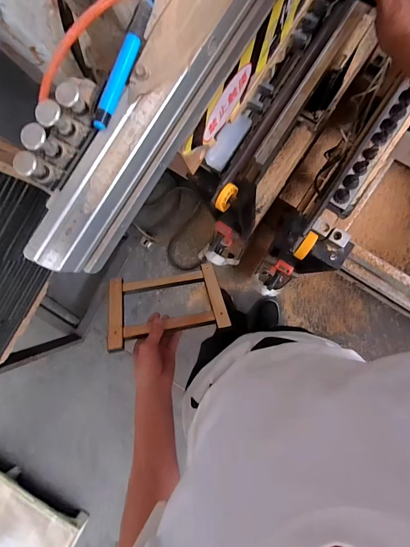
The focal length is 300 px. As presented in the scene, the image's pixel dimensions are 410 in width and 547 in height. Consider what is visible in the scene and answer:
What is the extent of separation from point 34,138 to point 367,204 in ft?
4.970

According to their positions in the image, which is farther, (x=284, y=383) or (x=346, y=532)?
(x=284, y=383)

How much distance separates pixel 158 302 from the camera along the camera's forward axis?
1.615 metres

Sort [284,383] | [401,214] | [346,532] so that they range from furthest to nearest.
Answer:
[401,214] → [284,383] → [346,532]

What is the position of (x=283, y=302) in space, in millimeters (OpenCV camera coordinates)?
(393, 145, 1477)

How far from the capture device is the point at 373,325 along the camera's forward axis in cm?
144.6

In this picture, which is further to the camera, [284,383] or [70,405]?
[70,405]

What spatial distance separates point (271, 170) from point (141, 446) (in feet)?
2.714

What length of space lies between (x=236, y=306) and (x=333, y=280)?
1.644ft

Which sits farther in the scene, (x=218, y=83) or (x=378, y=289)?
(x=378, y=289)

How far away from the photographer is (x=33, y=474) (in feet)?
6.045

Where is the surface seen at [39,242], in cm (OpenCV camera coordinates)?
(-14.0, -2.7, 25.5)

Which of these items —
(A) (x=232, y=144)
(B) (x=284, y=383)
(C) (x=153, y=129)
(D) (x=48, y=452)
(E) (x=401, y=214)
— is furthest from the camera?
(D) (x=48, y=452)

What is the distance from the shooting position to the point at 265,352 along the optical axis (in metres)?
0.465

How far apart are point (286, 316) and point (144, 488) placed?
3.754 ft

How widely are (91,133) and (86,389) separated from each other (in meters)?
1.905

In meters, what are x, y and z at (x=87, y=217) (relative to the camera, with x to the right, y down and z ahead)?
(-0.103, -0.049, 0.260)

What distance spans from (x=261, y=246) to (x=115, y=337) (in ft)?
3.143

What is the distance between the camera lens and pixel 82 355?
178.3 cm

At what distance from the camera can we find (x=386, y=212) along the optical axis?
142.0cm

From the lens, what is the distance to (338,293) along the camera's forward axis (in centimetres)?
146.1

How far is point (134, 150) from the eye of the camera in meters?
0.257

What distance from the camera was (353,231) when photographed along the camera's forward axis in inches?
55.55
